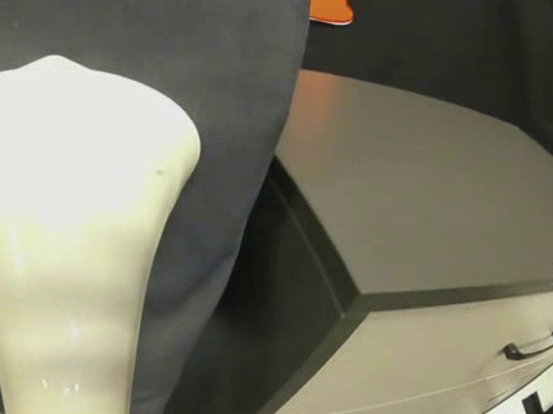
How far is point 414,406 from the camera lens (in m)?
0.375

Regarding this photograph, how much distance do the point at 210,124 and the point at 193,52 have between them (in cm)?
3.4

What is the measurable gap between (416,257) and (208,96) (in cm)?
13.2

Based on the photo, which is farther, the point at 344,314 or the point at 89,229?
the point at 344,314

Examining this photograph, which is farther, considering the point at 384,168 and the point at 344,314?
the point at 384,168

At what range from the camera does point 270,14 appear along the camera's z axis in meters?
0.159

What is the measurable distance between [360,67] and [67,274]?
114.9cm

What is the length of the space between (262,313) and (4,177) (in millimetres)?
178

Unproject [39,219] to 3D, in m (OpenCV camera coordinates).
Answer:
(-0.064, 0.003, 0.104)

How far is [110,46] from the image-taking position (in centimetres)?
13.9

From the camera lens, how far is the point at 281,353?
22.5cm

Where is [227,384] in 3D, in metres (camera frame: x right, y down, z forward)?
(-0.027, 0.144, 0.282)

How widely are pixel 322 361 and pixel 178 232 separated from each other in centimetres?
10.6

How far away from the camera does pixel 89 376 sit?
0.100 metres

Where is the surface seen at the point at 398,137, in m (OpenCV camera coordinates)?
(0.111, -0.069, 0.358)

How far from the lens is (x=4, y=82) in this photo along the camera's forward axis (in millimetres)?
119

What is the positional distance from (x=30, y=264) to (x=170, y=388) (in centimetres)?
21.5

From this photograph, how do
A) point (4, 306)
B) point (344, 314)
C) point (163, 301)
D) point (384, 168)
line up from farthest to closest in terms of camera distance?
point (384, 168), point (163, 301), point (344, 314), point (4, 306)

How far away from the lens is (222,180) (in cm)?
18.8

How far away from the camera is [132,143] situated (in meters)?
0.131

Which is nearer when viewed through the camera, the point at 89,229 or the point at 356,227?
the point at 89,229

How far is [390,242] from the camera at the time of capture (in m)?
0.214

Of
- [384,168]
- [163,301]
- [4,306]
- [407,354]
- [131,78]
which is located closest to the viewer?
[4,306]
